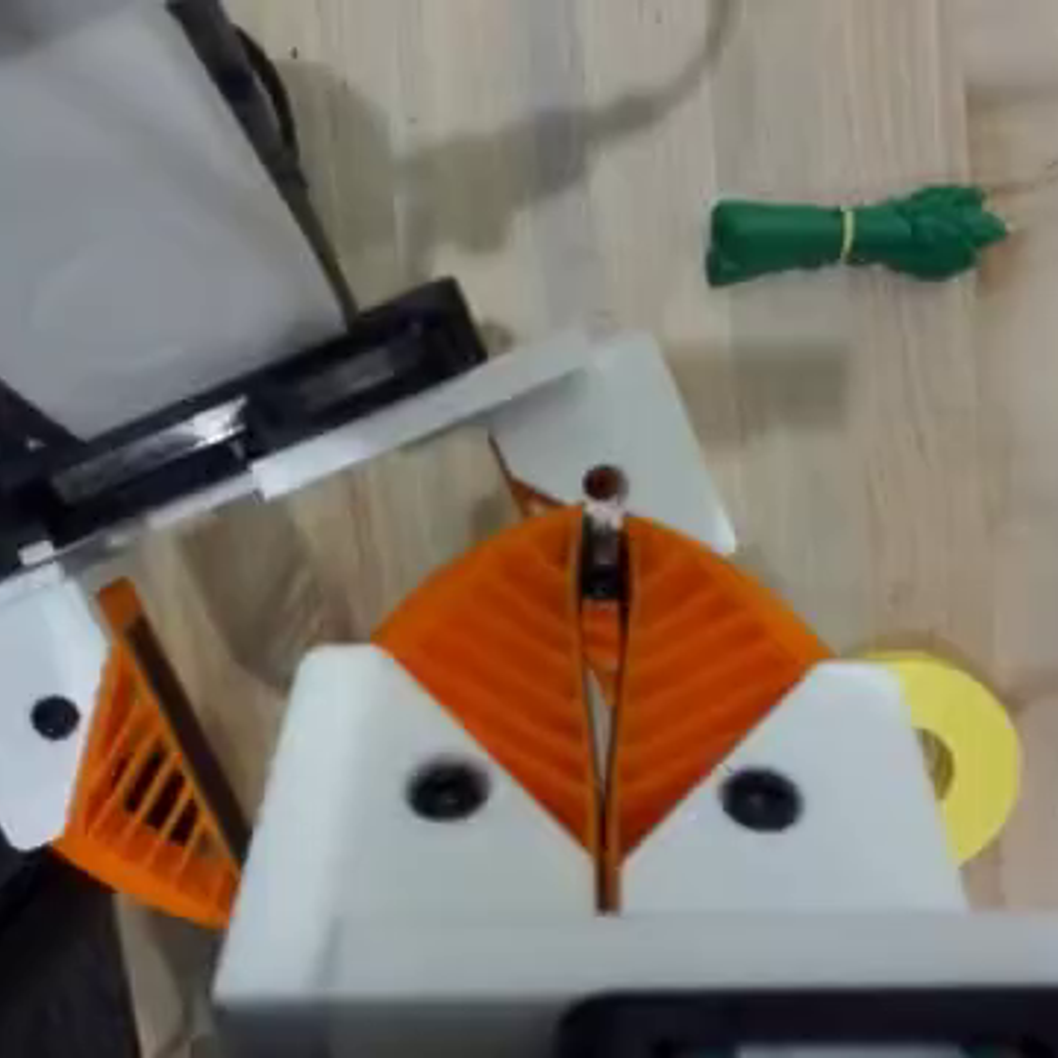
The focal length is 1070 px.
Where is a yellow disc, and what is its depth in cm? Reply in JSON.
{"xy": [959, 715], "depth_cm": 40.8}
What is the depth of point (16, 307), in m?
0.168
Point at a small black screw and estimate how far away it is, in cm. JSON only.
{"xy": [756, 792], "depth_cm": 13.8}
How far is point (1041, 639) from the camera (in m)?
0.421
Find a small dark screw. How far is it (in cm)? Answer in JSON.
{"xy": [451, 783], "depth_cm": 14.4}
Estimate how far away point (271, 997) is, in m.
0.104
